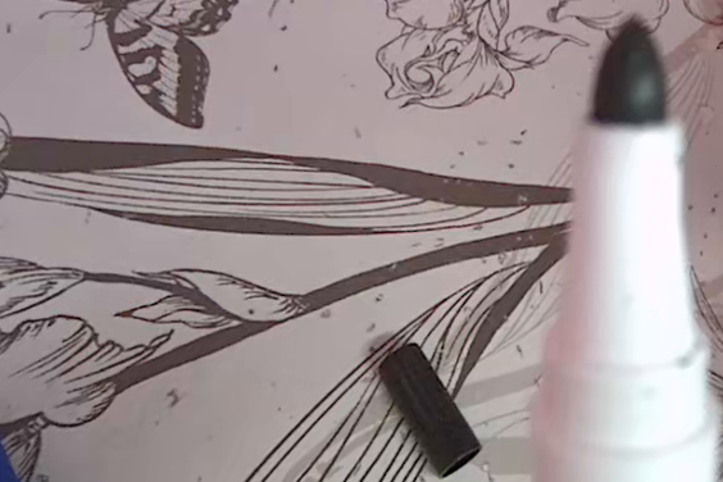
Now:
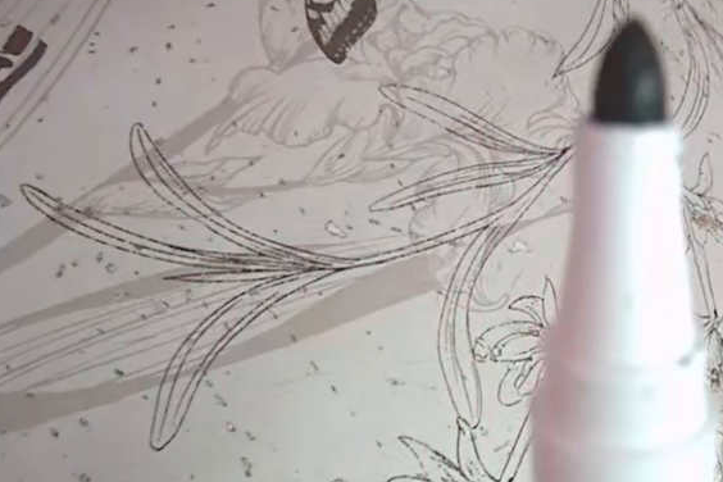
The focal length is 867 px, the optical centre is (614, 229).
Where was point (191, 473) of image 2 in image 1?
out of view
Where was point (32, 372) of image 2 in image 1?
hidden
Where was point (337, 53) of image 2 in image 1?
out of view
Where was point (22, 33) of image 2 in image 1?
hidden
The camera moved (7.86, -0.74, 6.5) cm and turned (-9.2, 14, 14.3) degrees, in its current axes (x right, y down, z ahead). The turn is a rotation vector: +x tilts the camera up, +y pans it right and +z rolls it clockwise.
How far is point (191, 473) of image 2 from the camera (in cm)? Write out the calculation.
Same point in image 1: out of view, so can't triangulate
Depth by eye ≈ 20.2 cm
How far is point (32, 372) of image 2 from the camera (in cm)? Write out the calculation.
Same point in image 1: hidden, so can't triangulate
Depth by eye ≈ 19.9 cm
